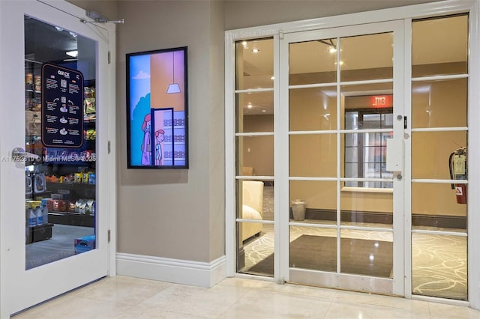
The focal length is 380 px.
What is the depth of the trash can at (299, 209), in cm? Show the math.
Edges: (298, 199), (298, 221)
True span ≈ 18.3 cm
Span in the image = 221 − 199 = 22 px
Distance from the camera = focal length × true span / span in the image = 380 × 18.3 / 22 = 316.1 cm
